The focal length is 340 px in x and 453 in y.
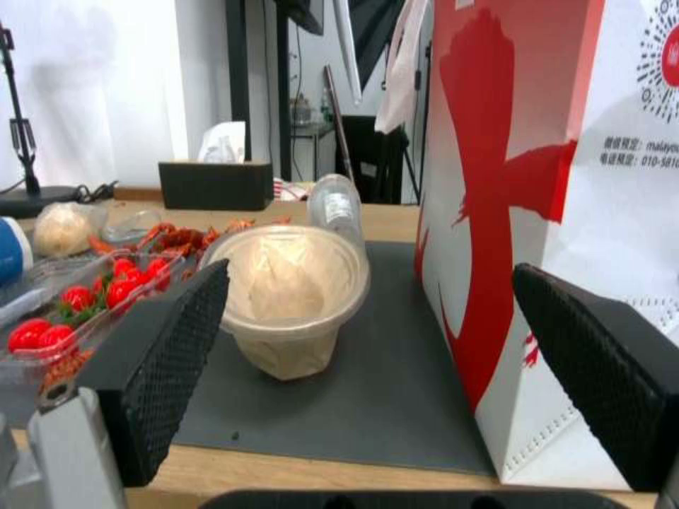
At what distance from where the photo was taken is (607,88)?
15.5 cm

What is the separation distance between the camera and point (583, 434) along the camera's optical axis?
194 millimetres

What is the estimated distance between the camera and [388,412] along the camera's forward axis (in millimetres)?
265

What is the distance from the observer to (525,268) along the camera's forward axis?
0.114 m

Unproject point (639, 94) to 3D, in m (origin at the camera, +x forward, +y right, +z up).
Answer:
(0.157, 0.137, 0.057)

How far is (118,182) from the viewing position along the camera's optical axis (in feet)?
2.774

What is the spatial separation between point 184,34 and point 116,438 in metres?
0.917

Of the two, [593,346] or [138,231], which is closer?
[593,346]

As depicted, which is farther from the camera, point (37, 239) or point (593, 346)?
point (37, 239)

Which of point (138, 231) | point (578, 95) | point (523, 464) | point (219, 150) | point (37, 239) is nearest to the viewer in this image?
point (578, 95)

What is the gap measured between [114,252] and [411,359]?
0.381 m

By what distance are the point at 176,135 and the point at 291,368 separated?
27.48 inches

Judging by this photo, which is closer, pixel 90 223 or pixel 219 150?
pixel 90 223

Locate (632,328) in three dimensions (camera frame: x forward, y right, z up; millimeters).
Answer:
(82, 70, -12)

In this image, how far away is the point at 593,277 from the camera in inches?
6.93

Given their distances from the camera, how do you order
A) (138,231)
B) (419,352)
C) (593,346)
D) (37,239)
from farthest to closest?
(138,231)
(37,239)
(419,352)
(593,346)

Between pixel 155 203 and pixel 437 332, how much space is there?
71.7 cm

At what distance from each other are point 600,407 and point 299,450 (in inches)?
7.53

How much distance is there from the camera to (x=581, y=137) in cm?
15.8

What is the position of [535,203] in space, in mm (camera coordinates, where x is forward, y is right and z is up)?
(179, 102, 22)

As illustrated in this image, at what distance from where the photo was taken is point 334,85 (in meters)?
2.723

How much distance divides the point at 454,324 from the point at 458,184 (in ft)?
0.274

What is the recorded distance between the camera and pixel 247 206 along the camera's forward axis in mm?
764
